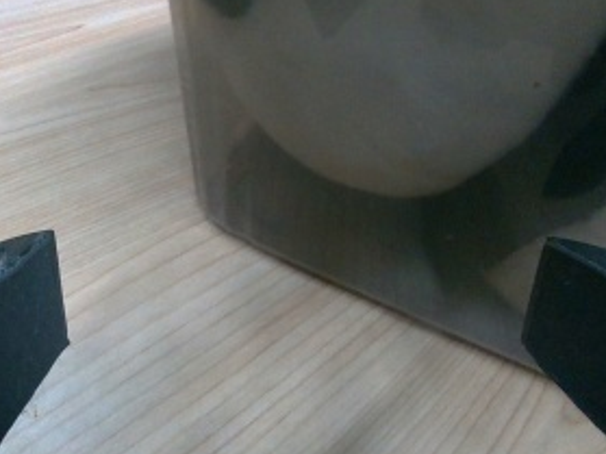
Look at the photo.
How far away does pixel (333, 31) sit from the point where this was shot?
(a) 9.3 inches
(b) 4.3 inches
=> (b) 4.3 inches
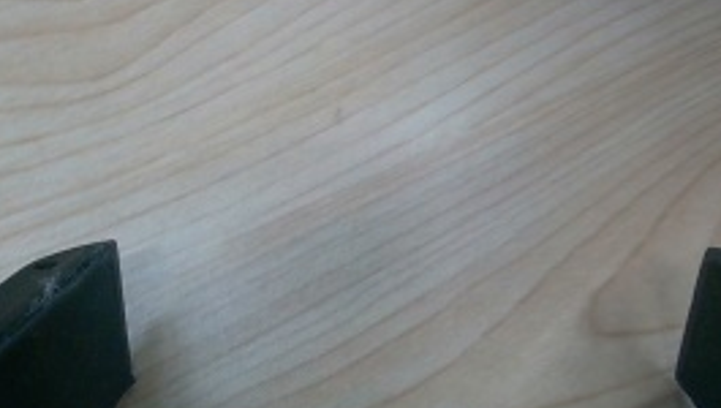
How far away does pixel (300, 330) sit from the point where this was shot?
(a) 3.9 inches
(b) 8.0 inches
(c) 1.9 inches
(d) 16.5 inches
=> (a) 3.9 inches
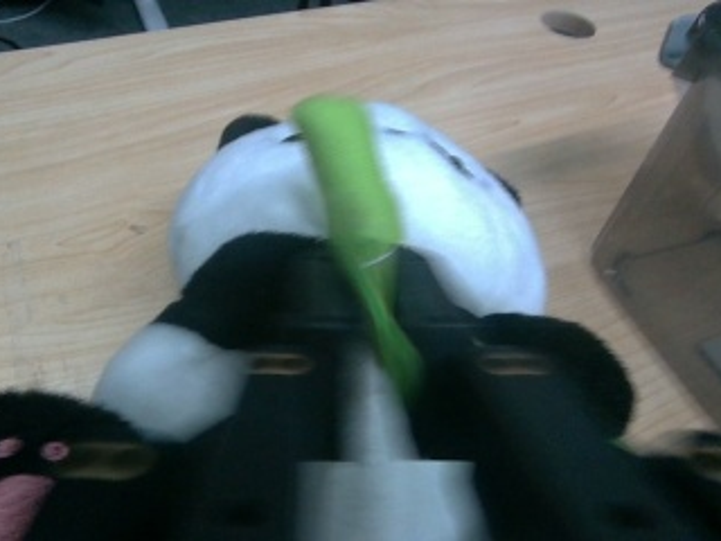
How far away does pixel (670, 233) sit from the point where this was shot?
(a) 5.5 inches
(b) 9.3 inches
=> (b) 9.3 inches
